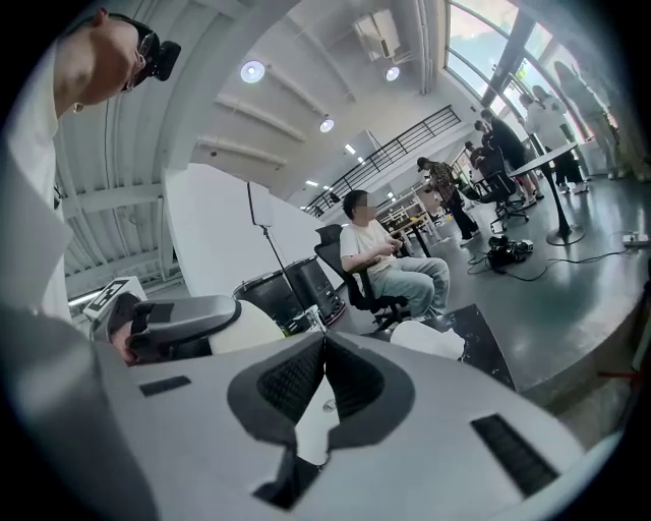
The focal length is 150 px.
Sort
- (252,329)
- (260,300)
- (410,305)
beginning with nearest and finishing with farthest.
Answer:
(252,329) → (410,305) → (260,300)

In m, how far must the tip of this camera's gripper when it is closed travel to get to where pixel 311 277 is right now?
2.147

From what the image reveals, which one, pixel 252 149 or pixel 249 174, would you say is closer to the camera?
pixel 252 149

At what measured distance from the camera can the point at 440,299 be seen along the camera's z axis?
2.972ft

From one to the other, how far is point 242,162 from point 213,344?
271.15 inches

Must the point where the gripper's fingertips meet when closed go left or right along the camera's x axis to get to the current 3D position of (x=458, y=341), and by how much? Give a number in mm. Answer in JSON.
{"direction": "right", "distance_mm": 268}

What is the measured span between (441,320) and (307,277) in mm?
1913

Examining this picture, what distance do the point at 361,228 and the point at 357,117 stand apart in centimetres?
642.3

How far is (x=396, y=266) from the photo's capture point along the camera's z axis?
109.3cm

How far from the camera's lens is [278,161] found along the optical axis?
5879 millimetres

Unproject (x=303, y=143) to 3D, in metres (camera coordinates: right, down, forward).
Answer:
(-0.899, -4.858, 5.645)

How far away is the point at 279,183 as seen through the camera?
692.6cm

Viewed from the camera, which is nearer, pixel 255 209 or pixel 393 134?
pixel 255 209

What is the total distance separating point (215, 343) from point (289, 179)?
795.0 cm

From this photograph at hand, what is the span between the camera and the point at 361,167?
18.319 feet

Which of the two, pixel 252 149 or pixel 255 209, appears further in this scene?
pixel 252 149

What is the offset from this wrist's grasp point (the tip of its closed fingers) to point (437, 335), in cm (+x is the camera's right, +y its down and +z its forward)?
(24.8, 11.2, 15.7)

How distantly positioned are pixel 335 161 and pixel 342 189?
1.420 meters

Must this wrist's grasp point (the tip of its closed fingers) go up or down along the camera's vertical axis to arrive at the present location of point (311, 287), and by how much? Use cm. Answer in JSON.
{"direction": "down", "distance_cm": 36.3}

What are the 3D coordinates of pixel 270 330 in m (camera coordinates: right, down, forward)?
(-0.046, 0.061, 0.119)

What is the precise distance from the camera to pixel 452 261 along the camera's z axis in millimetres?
1830

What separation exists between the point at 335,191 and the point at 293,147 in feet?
8.987

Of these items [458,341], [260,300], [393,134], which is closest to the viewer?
[458,341]

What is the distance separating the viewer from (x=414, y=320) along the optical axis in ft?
3.077

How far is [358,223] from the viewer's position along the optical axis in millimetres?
1153

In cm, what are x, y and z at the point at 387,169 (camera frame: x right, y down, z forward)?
(226.1, -321.8, 491.4)

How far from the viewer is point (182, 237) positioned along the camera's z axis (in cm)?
99.3
